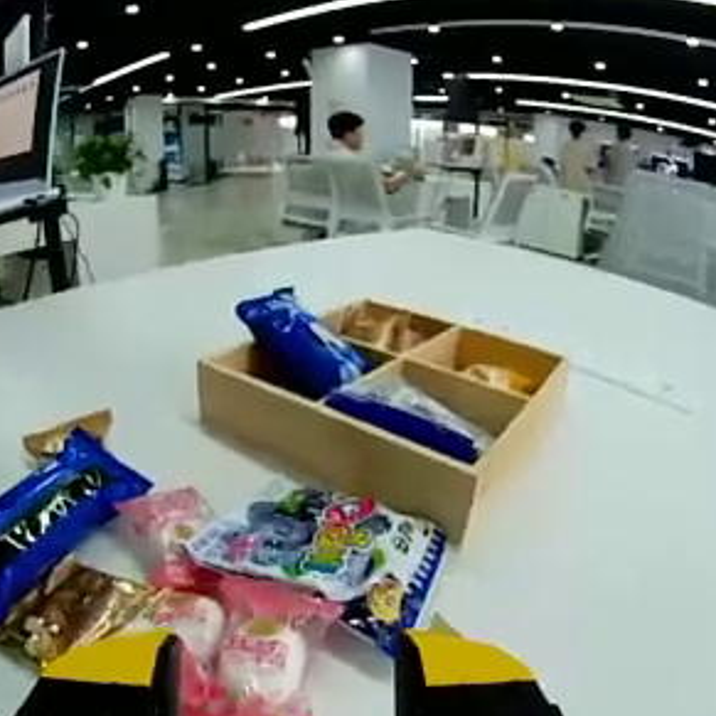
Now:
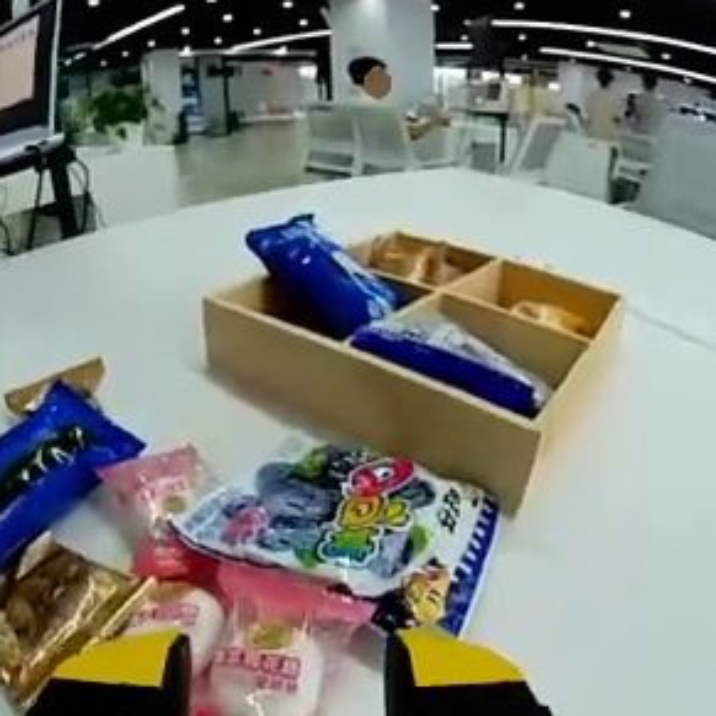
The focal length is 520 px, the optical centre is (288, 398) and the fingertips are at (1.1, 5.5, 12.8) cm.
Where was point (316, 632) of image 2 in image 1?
[299, 625]
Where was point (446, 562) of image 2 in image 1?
[400, 576]
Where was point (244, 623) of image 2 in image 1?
[243, 620]
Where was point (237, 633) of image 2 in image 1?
[238, 626]
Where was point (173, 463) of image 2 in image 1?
[178, 500]
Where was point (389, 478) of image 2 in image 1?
[355, 513]
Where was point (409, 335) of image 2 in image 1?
[373, 397]
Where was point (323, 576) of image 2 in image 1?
[304, 585]
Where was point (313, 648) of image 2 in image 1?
[297, 636]
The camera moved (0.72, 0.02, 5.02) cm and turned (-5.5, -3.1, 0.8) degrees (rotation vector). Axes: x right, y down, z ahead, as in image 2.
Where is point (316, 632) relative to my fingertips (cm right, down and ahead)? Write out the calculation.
In image 1: (299, 625)
Lens distortion: large, but it mostly cancels out here
With the camera's turn undone = (299, 625) rotated by (5.5, 3.1, -0.8) degrees = (329, 568)
Parallax in y = 568 - 632 = -64 px
Pixels from centre = 568 - 398 = 170 px
Depth = (focal length * move down - pixels from centre * move ahead) / parallax = (520 * 0.02 - 170 * 5.02) / (-64) = (10.4 - 853.4) / (-64) = -843 / (-64) = 13.2 cm
Right of the camera ~ 0.7 cm
Down from the camera ~ 6.4 cm
From the fingertips = (right, down, depth) - fingertips = (0.7, 6.4, 13.2) - (1.1, 5.5, 12.8) = (-0.4, 0.9, 0.4) cm
Between the fingers? yes
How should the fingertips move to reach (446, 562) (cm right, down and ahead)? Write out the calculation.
In image 1: (400, 576)
Lens distortion: large, but it mostly cancels out here
With the camera's turn undone = (400, 576) rotated by (5.5, 3.1, -0.8) degrees = (428, 522)
Parallax in y = 522 - 562 = -40 px
Pixels from centre = 522 - 398 = 124 px
Depth = (focal length * move down - pixels from centre * move ahead) / parallax = (520 * 0.02 - 124 * 5.02) / (-40) = (10.4 - 622.48) / (-40) = -612.08 / (-40) = 15.3 cm
Right of the camera ~ 5.0 cm
Down from the camera ~ 5.2 cm
From the fingertips = (right, down, depth) - fingertips = (5.0, 5.2, 15.3) - (1.1, 5.5, 12.8) = (3.9, -0.3, 2.5) cm
Between the fingers? no
